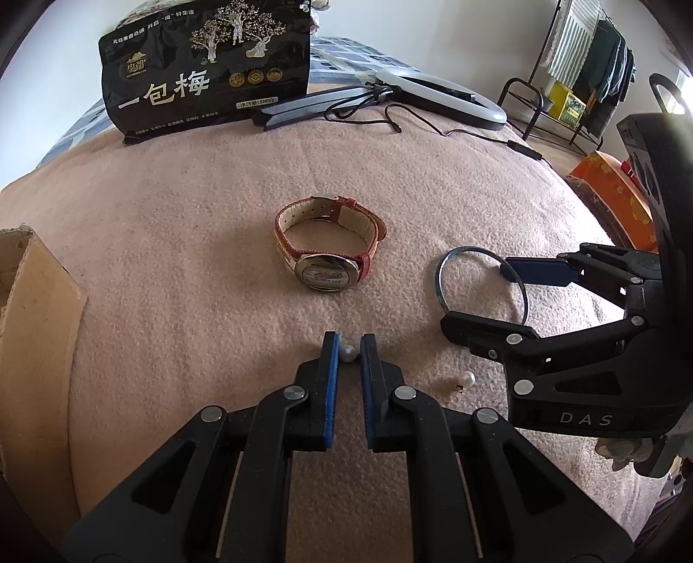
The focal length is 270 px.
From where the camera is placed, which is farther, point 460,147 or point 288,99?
point 460,147

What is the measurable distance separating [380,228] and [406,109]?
0.243m

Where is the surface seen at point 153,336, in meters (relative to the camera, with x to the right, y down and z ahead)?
(-0.102, 0.033, 0.111)

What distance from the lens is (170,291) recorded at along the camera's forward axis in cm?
12.7

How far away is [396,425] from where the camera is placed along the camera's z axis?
69 millimetres

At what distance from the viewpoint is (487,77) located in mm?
1384

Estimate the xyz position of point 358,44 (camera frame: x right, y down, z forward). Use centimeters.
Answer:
(4.7, -98.0, 83.6)

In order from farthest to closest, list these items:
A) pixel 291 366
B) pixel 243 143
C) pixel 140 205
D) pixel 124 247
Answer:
pixel 243 143, pixel 140 205, pixel 124 247, pixel 291 366

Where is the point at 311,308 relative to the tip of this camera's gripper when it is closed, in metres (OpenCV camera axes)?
(-0.018, -0.016, 0.005)

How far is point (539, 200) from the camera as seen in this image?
243 millimetres

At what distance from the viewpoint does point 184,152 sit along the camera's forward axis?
20.3 cm

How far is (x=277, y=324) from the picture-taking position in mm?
128

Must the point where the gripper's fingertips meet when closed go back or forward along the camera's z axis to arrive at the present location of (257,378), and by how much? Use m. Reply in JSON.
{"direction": "back", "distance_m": 0.020}

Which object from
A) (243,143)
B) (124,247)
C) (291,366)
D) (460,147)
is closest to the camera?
(291,366)

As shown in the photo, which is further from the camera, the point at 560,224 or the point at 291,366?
the point at 560,224

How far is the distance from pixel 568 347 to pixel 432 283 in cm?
9.1

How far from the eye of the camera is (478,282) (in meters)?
0.160

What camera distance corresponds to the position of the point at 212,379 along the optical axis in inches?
4.18

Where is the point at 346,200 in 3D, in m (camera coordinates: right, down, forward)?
(0.000, -0.044, 0.158)

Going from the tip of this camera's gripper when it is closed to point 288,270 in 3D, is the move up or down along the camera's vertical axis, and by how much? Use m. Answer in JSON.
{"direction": "up", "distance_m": 0.036}

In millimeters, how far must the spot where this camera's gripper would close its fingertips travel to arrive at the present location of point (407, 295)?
44

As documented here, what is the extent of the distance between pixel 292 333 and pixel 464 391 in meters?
0.093

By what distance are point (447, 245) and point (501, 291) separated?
5.0 centimetres

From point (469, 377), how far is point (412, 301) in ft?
0.173

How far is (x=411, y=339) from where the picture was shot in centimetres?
13.3

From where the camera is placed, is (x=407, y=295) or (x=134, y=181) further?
(x=134, y=181)

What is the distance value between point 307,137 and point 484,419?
25.5 centimetres
